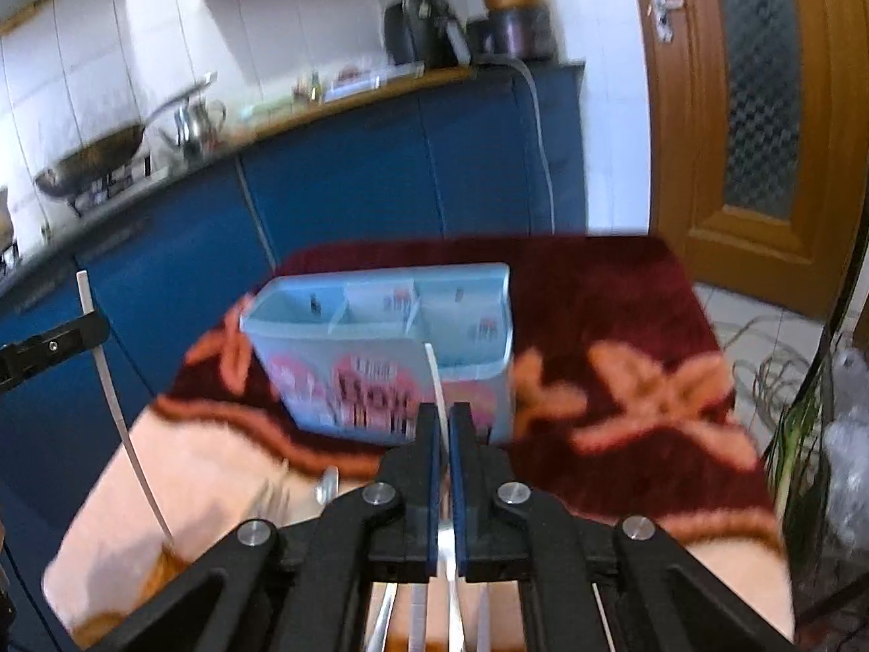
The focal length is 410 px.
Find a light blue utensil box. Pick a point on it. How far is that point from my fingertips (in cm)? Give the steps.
Where the fingertips would meet: at (442, 423), depth ≈ 12.9 cm
Light blue utensil box: at (337, 340), depth ≈ 24.7 cm
Forward = object depth − fingertip depth = 24.7 − 12.9 = 11.8 cm
Right of the fingertips ≈ -6.5 cm
Down from the fingertips ≈ -1.8 cm
Distance = √(forward² + right² + down²) = √(11.8² + (-6.5)² + (-1.8)²) = 13.6 cm
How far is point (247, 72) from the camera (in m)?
1.006
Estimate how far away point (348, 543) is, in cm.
6.2
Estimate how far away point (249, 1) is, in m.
0.898
